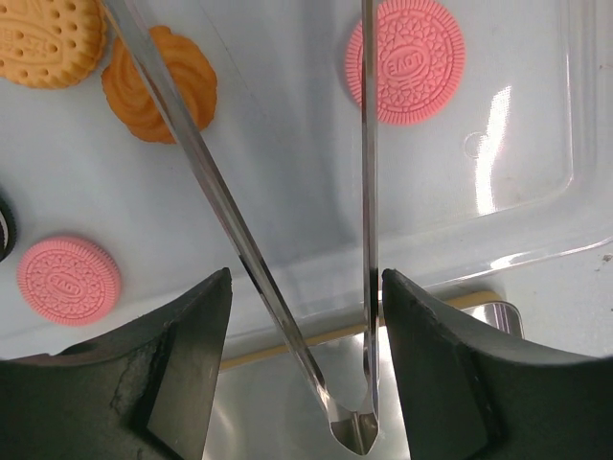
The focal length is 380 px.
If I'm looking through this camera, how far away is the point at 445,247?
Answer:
6.8 in.
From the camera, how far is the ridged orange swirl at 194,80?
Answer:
5.3 in.
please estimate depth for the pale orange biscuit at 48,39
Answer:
5.1 in.
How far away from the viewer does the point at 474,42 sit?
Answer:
5.6 in.
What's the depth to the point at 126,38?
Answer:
5.2 in.
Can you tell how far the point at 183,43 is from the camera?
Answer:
5.2 in.
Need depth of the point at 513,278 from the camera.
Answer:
7.1 in.
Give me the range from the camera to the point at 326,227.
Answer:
6.7 in.
